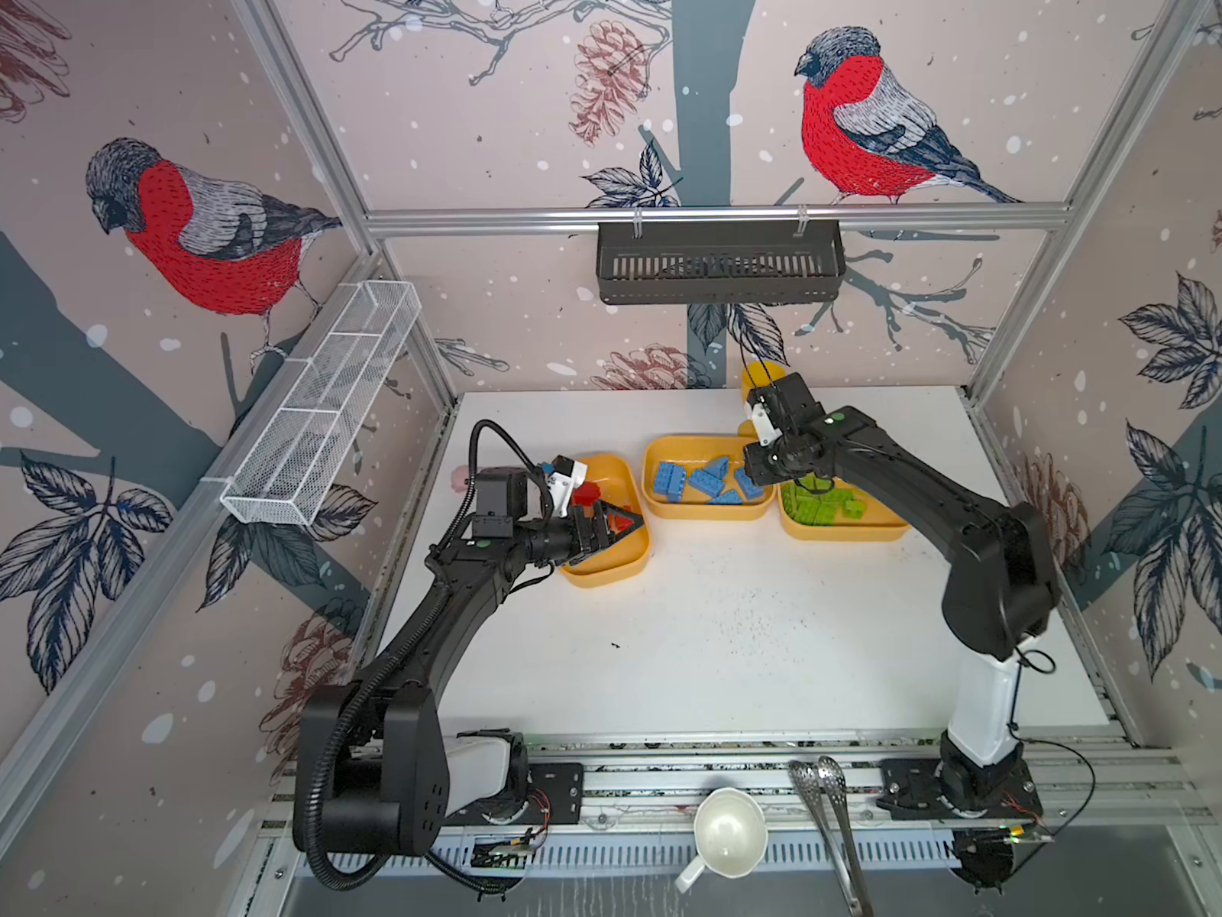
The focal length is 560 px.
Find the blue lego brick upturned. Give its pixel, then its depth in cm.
(670, 477), 106.8 cm
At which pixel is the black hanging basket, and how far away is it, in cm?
(802, 260), 97.9 cm
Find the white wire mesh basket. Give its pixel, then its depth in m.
(344, 358), 0.872 m
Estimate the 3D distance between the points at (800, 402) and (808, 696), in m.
0.450
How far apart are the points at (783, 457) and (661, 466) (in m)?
0.377
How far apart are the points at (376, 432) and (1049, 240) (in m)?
1.279
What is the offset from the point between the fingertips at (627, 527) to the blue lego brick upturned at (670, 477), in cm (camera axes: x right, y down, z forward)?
5.7, -5.9, 24.6
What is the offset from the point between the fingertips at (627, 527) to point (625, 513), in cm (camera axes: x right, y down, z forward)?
0.3, -2.7, -5.2
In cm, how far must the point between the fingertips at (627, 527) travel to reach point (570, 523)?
10.4
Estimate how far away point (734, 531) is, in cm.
102.9
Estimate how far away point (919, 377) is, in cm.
126.0
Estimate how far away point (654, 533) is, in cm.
102.9
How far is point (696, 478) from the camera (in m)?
1.078
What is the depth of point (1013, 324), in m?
1.128
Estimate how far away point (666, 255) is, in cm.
98.0
